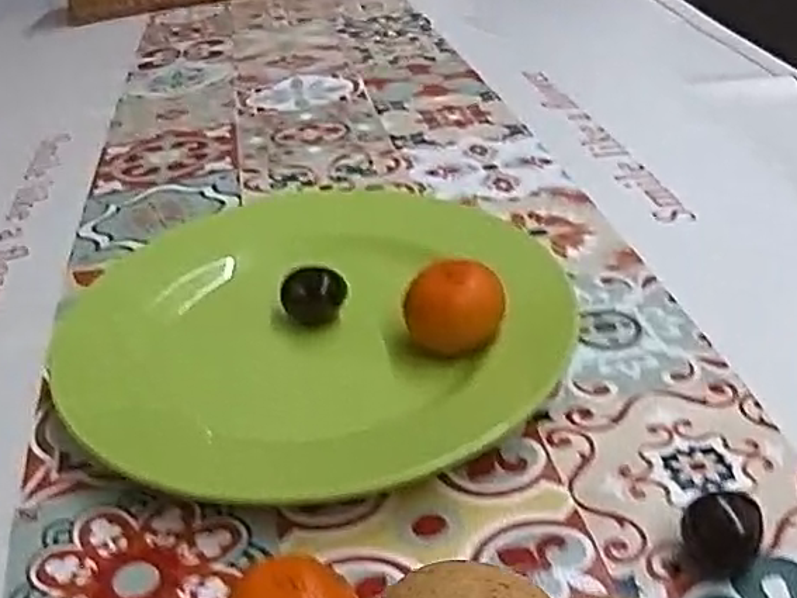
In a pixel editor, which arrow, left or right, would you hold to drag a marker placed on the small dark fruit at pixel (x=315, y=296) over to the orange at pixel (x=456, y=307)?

right

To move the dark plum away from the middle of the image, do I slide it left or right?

right

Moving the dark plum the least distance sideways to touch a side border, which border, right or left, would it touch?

right

